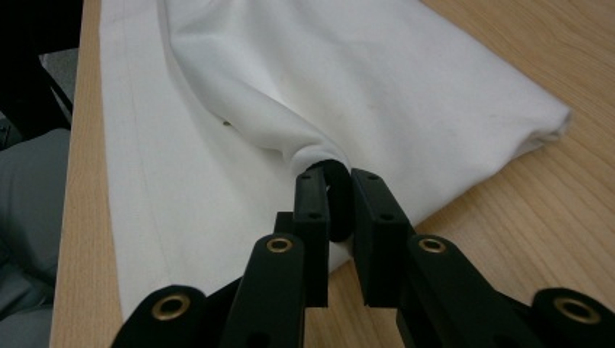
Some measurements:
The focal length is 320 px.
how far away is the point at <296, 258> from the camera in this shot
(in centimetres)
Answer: That's 6.4 cm.
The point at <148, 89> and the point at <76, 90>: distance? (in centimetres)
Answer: Approximately 5.0 cm.
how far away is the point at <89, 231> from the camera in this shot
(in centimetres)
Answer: Around 14.5 cm.
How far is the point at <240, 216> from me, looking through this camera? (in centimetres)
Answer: Somewhere near 14.2 cm.
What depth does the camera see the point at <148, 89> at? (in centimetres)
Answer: The camera is 20.0 cm from the point at <148, 89>.
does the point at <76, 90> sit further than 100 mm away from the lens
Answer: Yes
